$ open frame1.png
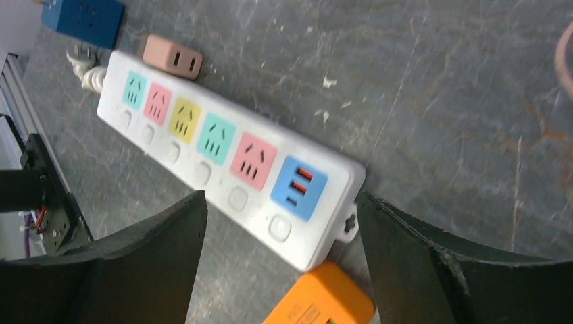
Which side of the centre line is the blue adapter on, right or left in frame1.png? left
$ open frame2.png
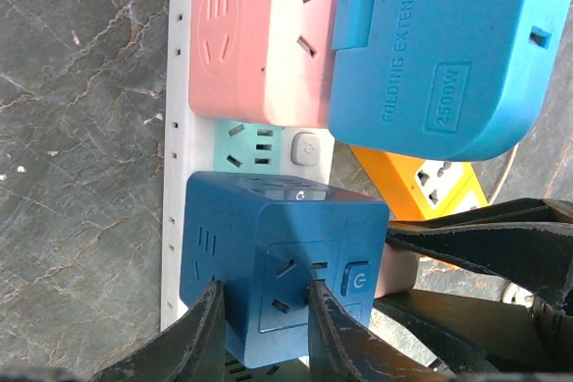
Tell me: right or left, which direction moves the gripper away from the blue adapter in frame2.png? left
